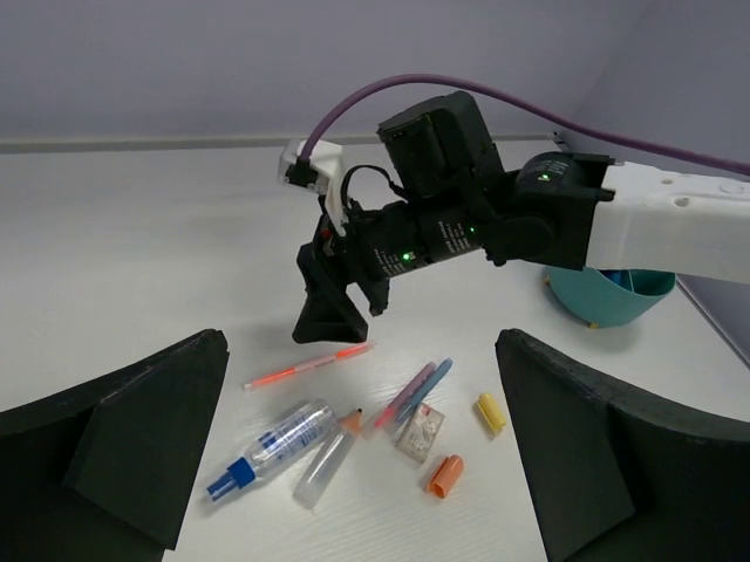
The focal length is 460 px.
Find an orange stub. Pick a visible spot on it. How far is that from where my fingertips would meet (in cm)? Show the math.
Where the fingertips would meet: pixel (360, 337), depth ≈ 14.9 cm
Orange stub: pixel (449, 471), depth ≈ 44.0 cm
Forward = object depth − fingertip depth = 44.0 − 14.9 = 29.1 cm
Right of the fingertips ≈ 7.4 cm
Down from the fingertips ≈ 16.1 cm
Straight-line distance = √(forward² + right² + down²) = √(29.1² + 7.4² + 16.1²) = 34.1 cm
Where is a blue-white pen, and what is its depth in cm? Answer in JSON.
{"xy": [443, 368], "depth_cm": 52.2}
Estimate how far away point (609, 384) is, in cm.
9.4
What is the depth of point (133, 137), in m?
0.644
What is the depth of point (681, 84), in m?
0.757
